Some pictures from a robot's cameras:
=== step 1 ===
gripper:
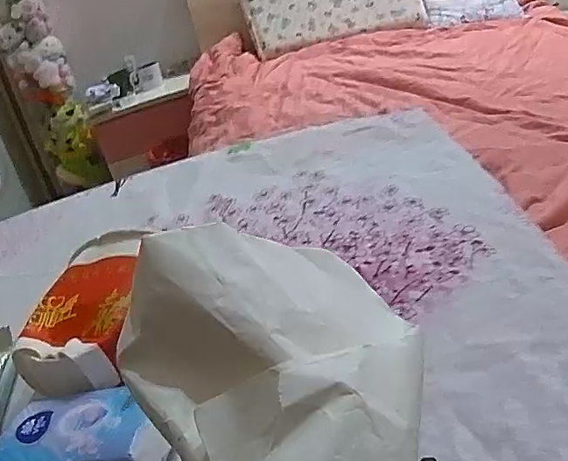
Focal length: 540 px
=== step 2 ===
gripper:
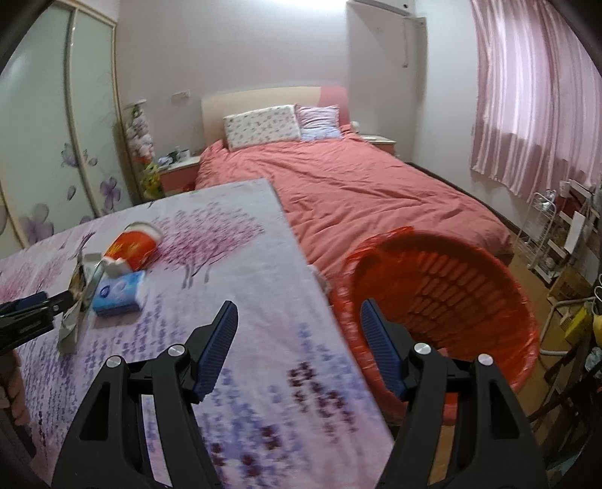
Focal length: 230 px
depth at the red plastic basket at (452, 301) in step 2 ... 0.332 m
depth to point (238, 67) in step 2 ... 1.650 m
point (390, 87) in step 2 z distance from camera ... 2.123 m
